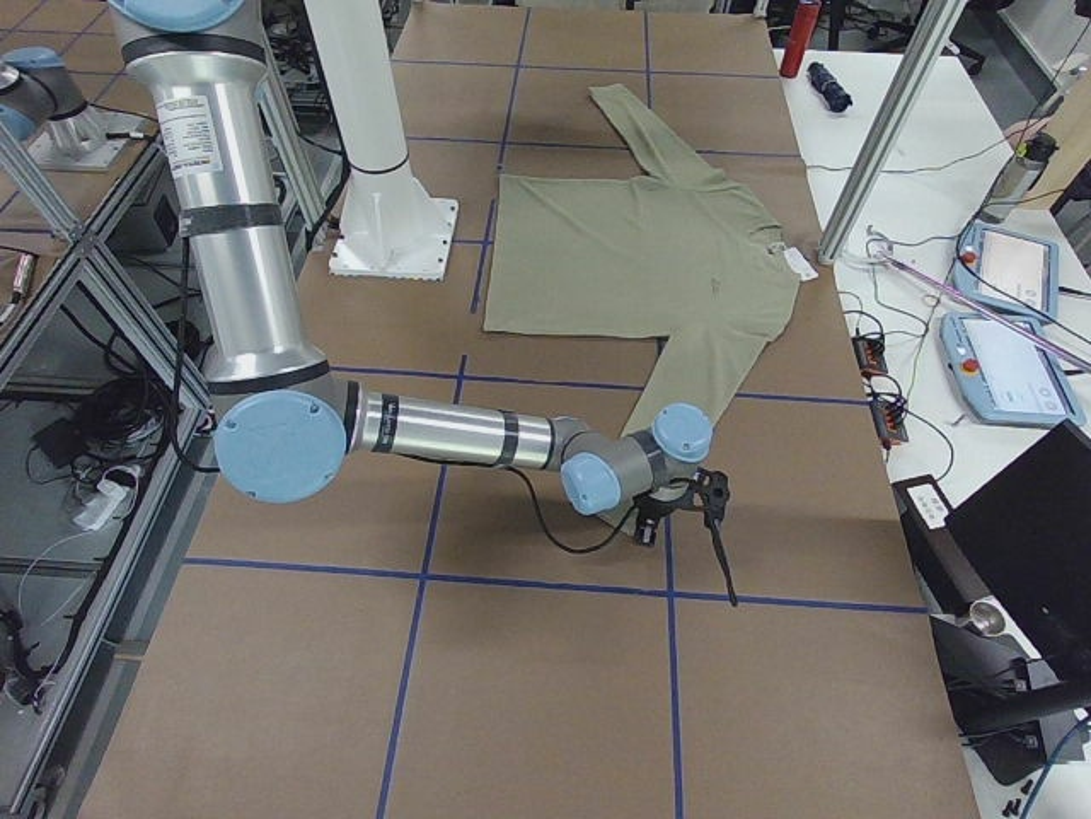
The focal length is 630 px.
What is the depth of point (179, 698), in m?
0.918
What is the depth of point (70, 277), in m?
1.515
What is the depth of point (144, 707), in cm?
91.0
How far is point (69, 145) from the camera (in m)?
1.697
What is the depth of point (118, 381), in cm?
208.5
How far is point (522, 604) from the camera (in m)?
0.994
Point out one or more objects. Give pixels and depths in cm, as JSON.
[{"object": "black laptop computer", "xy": [1018, 536], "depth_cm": 88.3}, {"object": "red electronics board", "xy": [868, 350], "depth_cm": 137.8}, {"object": "grey water bottle", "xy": [1032, 156], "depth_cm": 154.7}, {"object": "aluminium frame post", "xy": [935, 31], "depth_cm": 102.3}, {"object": "dark blue folded umbrella", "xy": [822, 79], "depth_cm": 204.5}, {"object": "black monitor stand", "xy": [1001, 698], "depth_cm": 97.4}]
